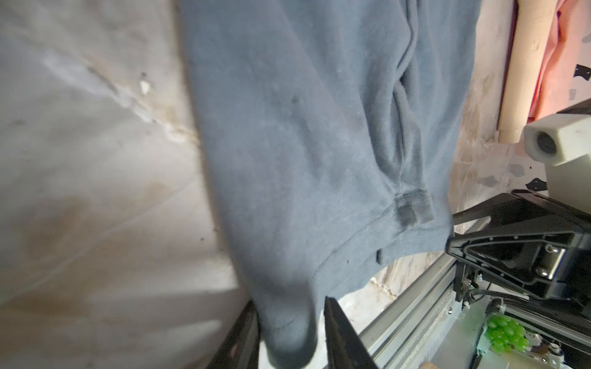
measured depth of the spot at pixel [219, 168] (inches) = 2.8
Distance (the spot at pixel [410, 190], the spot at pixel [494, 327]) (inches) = 28.4
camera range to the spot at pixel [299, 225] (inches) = 3.6
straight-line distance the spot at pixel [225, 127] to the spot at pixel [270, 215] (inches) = 1.4
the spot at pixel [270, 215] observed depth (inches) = 3.2
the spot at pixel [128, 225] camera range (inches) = 2.4
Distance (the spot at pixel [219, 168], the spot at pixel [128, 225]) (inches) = 1.2
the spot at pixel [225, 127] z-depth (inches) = 2.7
